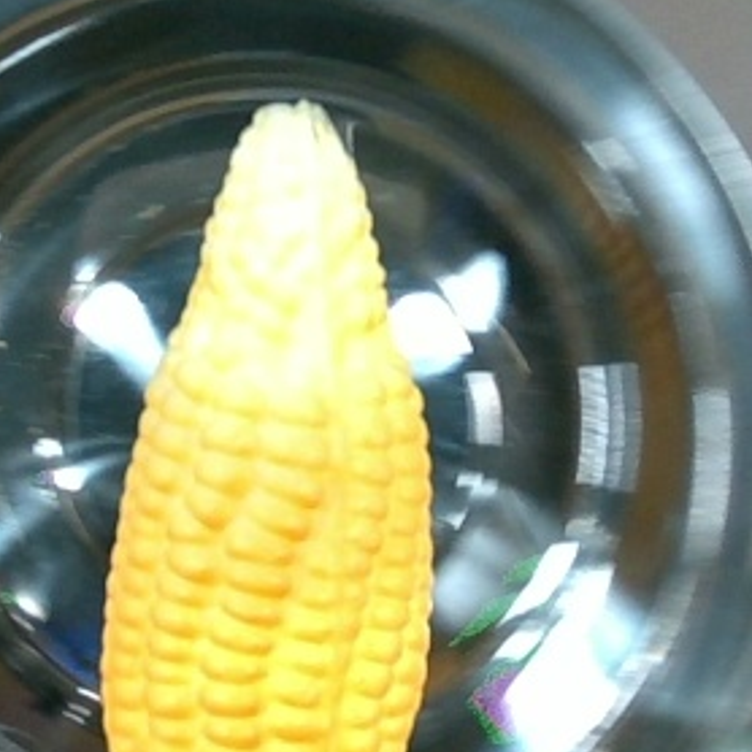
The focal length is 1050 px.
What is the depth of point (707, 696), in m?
0.220
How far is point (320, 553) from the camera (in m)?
0.125
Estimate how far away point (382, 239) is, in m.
0.242
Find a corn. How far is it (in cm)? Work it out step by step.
Position in the image: (271, 558)
Opposite edges: (109, 588), (428, 588)
Span in pixels = 428 - 109 = 319 px
Actual span ≈ 4.1 cm
Distance = focal length × actual span / span in pixels = 1050 × 4.1 / 319 = 13.5 cm
